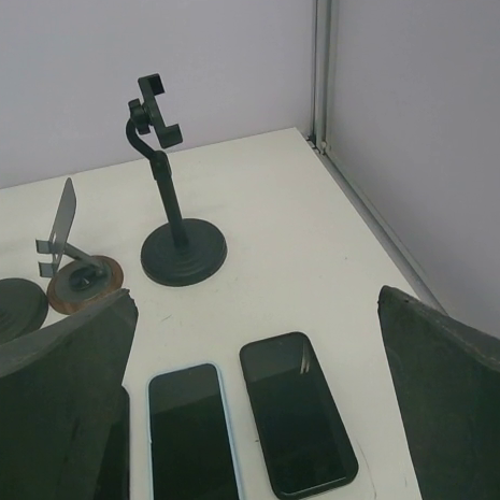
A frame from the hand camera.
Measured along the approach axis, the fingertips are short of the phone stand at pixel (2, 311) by 17cm.
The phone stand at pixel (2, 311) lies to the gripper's left.
